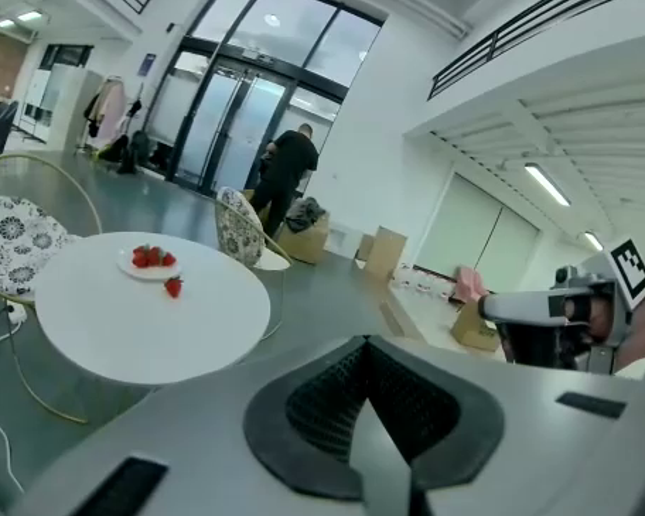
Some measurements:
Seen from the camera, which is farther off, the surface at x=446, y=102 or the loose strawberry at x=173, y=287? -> Checking the surface at x=446, y=102 against the loose strawberry at x=173, y=287, the farther from the camera turns out to be the surface at x=446, y=102.
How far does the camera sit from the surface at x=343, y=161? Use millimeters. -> The camera is separated from the surface at x=343, y=161 by 3370 mm.
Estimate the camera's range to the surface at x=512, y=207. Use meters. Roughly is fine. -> The distance between the lens and the surface at x=512, y=207 is 3.63 m.
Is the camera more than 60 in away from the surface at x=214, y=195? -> Yes.
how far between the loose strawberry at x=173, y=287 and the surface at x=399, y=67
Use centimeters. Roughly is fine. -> Measured point to point, the loose strawberry at x=173, y=287 and the surface at x=399, y=67 are 447 cm apart.
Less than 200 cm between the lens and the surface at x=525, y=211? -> No.
